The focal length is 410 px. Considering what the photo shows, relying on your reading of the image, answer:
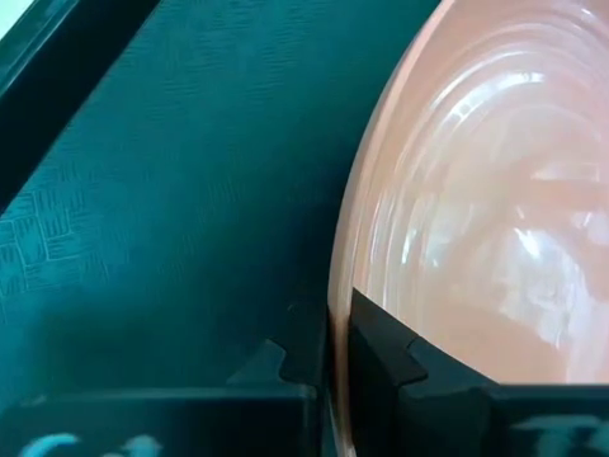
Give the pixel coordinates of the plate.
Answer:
(515,217)

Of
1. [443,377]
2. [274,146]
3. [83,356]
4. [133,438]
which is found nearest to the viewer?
[133,438]

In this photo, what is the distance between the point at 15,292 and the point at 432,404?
5.32 inches

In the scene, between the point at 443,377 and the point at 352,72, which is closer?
the point at 443,377

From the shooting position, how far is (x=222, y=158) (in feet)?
0.502

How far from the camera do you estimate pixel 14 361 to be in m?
0.127

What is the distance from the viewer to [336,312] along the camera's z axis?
3.47 inches

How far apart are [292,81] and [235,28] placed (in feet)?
0.098

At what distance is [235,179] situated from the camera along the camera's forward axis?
0.154 metres

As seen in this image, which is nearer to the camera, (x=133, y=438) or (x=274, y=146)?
(x=133, y=438)

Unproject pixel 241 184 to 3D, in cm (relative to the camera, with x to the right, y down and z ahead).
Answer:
(-2.4, -1.6, 15.4)

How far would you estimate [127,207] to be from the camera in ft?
0.464

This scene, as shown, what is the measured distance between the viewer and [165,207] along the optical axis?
0.145 metres

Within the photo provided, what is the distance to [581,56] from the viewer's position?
0.463 feet

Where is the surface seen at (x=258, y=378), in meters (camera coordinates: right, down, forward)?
(-0.007, 0.022, 0.060)

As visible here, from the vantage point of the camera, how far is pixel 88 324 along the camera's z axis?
0.134 m

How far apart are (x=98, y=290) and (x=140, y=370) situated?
3.1 centimetres

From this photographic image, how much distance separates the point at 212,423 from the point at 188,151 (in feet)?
0.418
